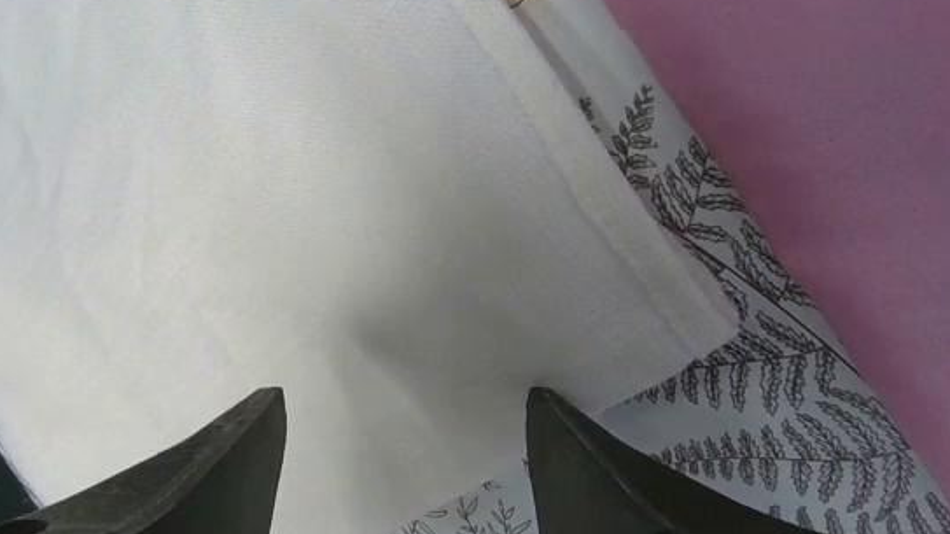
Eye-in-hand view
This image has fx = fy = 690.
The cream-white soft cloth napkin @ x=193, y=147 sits ninety-nine millimetres from the gripper's fingertips.
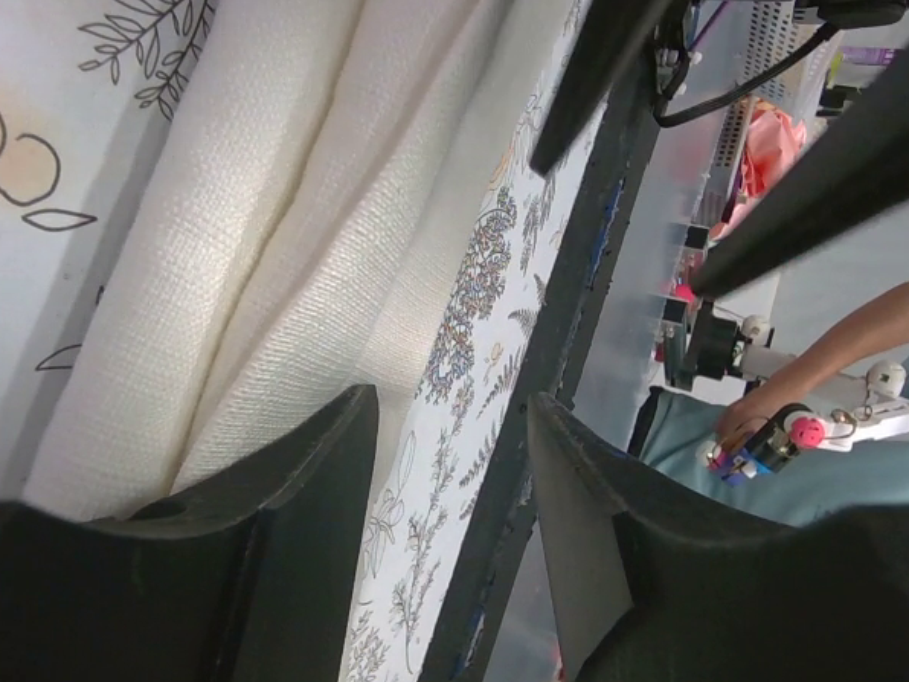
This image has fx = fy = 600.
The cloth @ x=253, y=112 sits eighty-three millimetres from the gripper's fingertips.
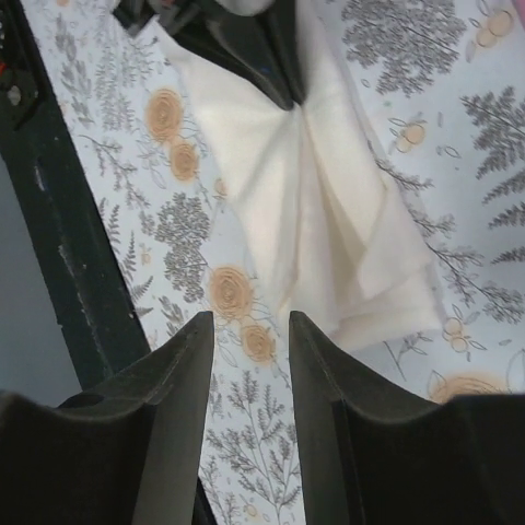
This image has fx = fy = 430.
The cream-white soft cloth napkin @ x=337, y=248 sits one hundred eight millimetres from the gripper's fingertips.
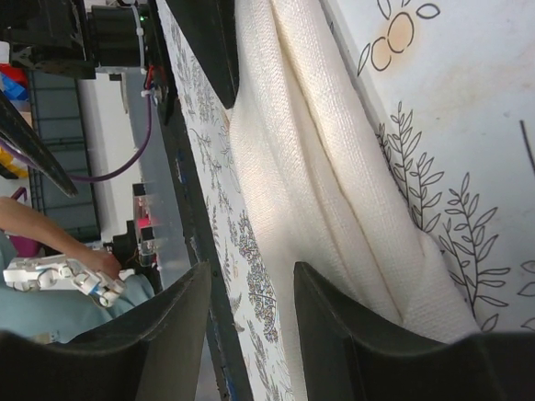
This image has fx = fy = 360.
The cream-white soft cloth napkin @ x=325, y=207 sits forty-eight millimetres from the gripper's fingertips.
